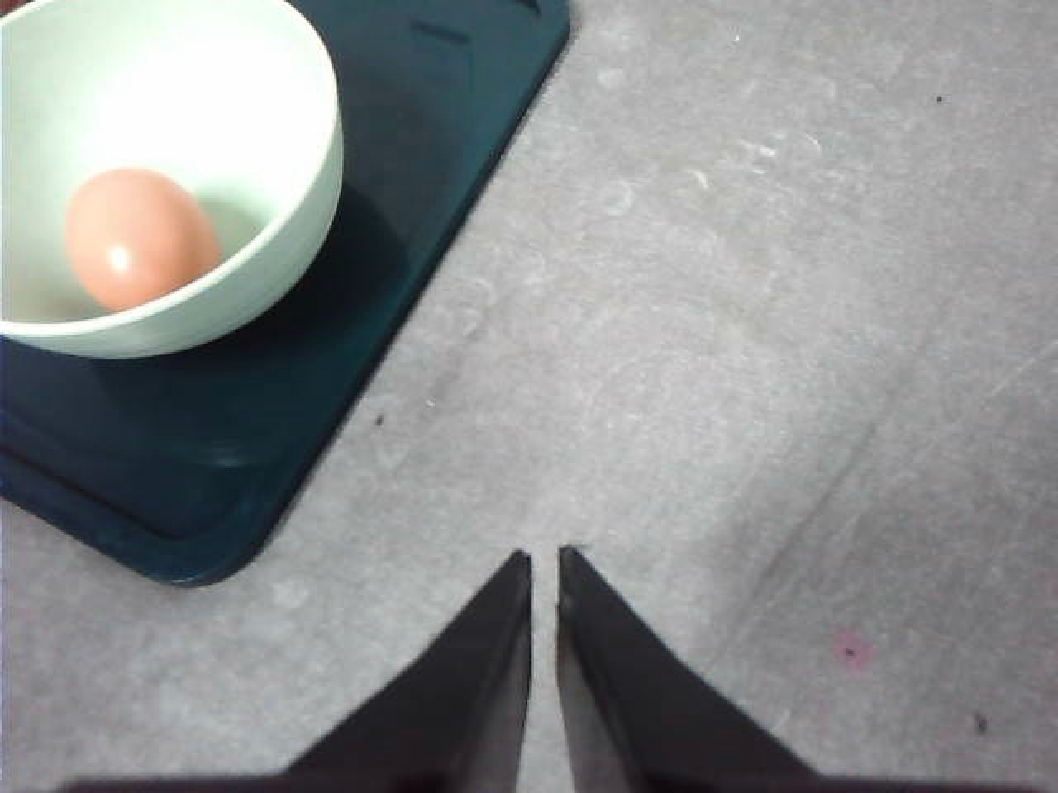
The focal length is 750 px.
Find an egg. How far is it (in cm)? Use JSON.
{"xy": [141, 238], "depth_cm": 22.0}
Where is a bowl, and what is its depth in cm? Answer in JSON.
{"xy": [281, 147], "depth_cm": 25.6}
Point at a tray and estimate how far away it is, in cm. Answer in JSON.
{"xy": [199, 448], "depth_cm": 24.1}
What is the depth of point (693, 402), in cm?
24.1
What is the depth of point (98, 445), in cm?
24.3
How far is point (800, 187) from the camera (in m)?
0.270
